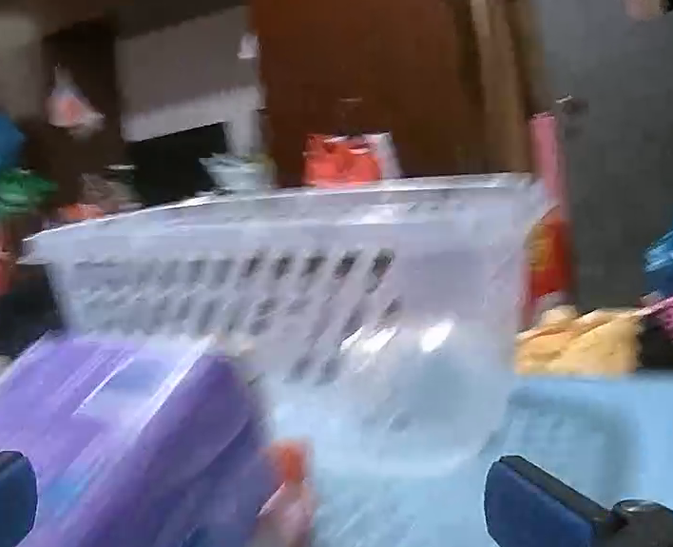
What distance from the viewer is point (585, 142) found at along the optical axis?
2524mm

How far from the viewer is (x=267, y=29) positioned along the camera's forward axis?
2.623m

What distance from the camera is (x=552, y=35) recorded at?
2482mm

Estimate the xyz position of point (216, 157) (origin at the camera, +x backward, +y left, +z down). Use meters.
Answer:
(-3.019, 0.514, -0.503)

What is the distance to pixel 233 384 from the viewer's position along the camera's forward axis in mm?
257

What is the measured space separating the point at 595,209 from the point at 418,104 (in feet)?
2.537

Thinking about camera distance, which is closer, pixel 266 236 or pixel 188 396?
pixel 188 396

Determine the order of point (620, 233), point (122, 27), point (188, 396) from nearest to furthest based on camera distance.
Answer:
point (188, 396)
point (620, 233)
point (122, 27)

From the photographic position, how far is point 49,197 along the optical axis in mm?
3156

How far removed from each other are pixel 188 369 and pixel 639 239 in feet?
8.378

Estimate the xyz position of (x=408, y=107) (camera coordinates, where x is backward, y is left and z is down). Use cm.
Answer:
(-247.8, -26.0, -58.6)

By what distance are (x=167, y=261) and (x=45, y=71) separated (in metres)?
3.157

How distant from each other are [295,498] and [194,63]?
126.78 inches

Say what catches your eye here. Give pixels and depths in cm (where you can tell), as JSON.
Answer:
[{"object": "translucent white basket", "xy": [289, 265]}, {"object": "light blue table", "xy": [631, 446], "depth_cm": 36.8}, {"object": "large purple pack", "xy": [120, 465], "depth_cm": 20.5}]

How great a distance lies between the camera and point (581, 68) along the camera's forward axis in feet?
8.110

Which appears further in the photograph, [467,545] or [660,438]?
[660,438]

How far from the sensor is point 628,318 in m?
1.257

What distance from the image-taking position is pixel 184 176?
3123 millimetres
